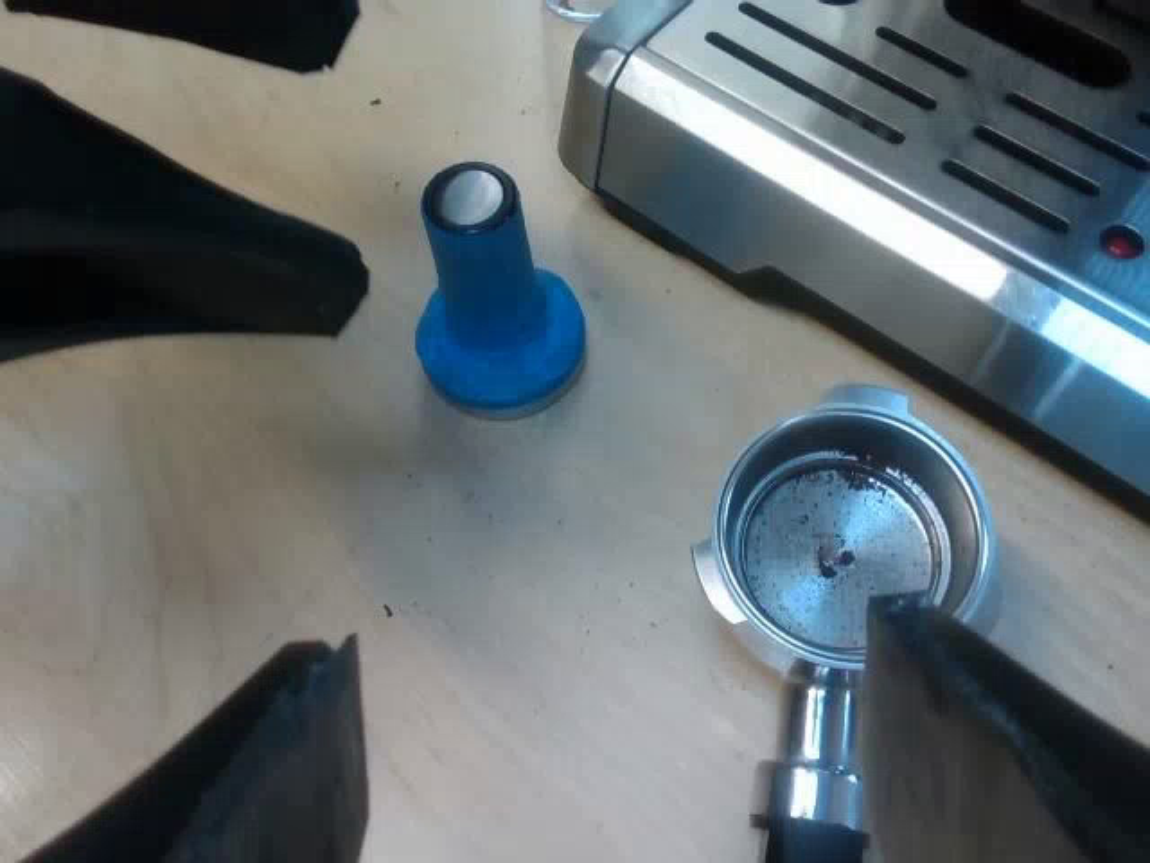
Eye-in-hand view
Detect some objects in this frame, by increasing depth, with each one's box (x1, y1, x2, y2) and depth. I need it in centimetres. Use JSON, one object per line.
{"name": "stainless steel espresso machine", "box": [561, 0, 1150, 494], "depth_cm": 28.9}
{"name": "blue tamper", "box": [415, 164, 586, 419], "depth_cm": 31.1}

